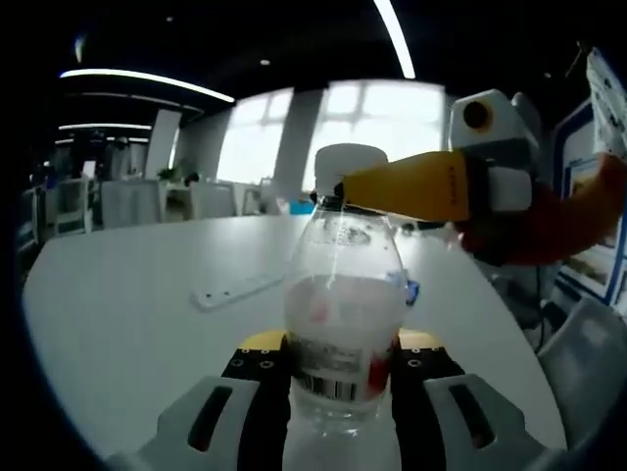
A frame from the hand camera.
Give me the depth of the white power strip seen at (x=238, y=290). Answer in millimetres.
It's roughly 342 mm from the lens.

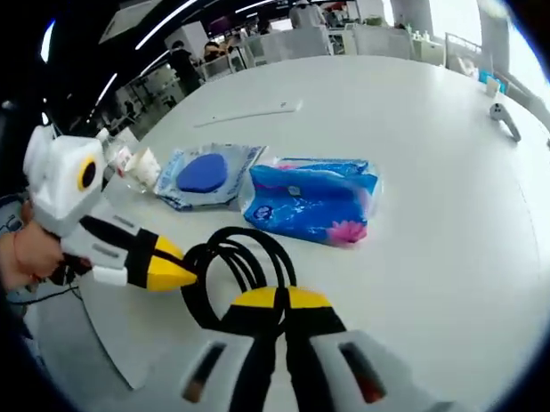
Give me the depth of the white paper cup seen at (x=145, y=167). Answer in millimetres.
It's roughly 279 mm from the lens.

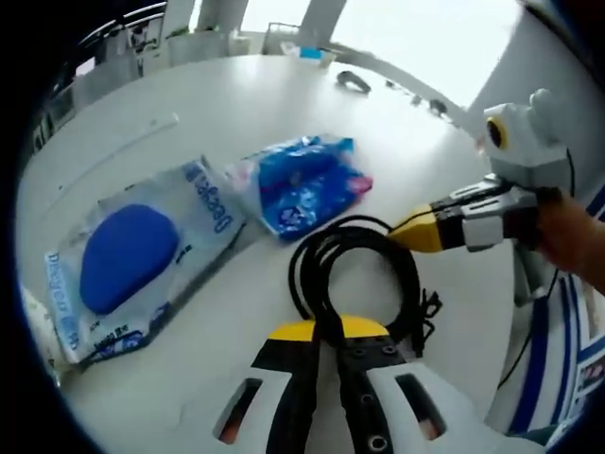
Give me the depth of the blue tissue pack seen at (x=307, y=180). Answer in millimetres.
It's roughly 188 mm from the lens.

